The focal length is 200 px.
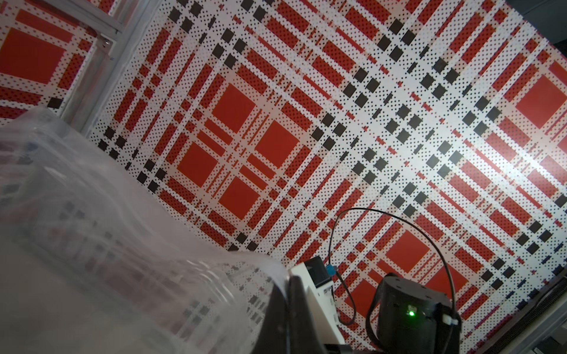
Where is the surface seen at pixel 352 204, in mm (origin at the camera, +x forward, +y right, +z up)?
(435, 148, -61)

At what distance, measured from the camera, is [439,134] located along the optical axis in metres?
0.404

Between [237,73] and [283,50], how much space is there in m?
0.102

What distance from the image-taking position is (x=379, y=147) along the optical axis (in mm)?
414

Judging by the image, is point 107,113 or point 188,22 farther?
point 107,113

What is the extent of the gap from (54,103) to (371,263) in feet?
2.377

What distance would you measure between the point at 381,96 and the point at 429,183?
200 millimetres

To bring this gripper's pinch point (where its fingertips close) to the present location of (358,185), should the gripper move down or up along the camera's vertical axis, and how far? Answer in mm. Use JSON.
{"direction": "up", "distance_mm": 29}

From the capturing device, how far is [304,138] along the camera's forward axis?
420 millimetres

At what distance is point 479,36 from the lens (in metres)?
0.374

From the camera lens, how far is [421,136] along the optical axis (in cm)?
40.6

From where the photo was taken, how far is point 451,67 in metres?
0.384

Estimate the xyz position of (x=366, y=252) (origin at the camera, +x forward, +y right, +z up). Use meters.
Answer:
(0.450, 0.183, -0.164)

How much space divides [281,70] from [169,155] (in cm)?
29.8

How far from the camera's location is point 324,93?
1.325 feet

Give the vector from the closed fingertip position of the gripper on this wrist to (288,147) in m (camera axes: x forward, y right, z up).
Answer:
(0.329, 0.008, 0.104)

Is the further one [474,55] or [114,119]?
[114,119]

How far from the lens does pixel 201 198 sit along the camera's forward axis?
453 millimetres

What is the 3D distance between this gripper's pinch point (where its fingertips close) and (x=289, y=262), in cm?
39.5

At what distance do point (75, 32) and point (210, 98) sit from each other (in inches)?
9.23

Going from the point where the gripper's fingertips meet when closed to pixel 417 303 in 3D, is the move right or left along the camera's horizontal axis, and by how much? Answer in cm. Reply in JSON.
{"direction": "right", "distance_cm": 12.8}

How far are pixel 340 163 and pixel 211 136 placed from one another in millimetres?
284

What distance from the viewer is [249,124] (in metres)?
0.422

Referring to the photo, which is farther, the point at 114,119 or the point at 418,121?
the point at 114,119

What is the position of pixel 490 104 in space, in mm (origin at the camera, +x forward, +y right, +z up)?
(390, 404, 130)
